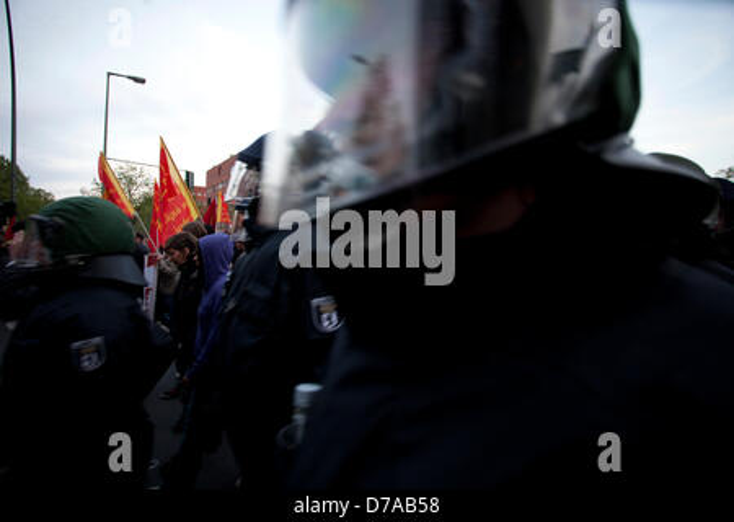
teleop here, will the riot helmet at (x=82, y=240) fit between the pads at 20 cm open? True or false?
Answer: false
Length of the riot helmet at (x=82, y=240), in centimeters? Reply in plain English.
Answer: The real-world length of the riot helmet at (x=82, y=240) comes to approximately 35 cm.
Give me the depth of the police officer in riot helmet at (x=268, y=340). (in centimeters) Reply in plain English.
Answer: The police officer in riot helmet at (x=268, y=340) appears at a camera distance of 151 cm.
Measure the green helmet cover at (x=88, y=227) for me, longest side. (in centimeters) Reply in plain English.
Answer: Physically, the green helmet cover at (x=88, y=227) is about 31 cm in length.
Using depth, how far is the riot helmet at (x=82, y=240) from the police officer in riot helmet at (x=268, y=340), in centimeters? Reply in plain English.
Answer: The estimated distance from the police officer in riot helmet at (x=268, y=340) to the riot helmet at (x=82, y=240) is 66 cm.
